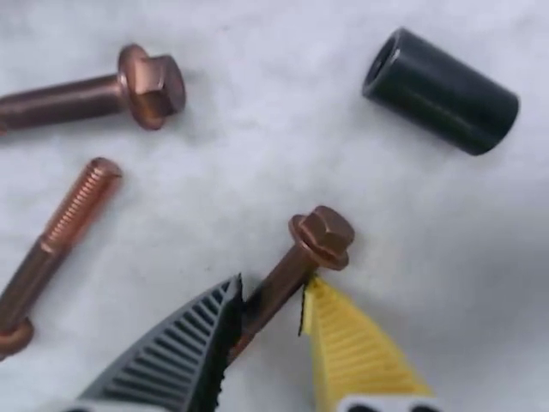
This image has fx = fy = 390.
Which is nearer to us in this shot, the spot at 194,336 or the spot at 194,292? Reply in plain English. Weighing the spot at 194,336 against the spot at 194,292 for camera distance, the nearer is the spot at 194,336.
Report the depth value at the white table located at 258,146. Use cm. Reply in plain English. The estimated depth of the white table located at 258,146 from the camera is 10.7 cm.
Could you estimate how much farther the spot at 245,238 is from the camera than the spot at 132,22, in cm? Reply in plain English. The extra depth of the spot at 245,238 over the spot at 132,22 is 2.2 cm.
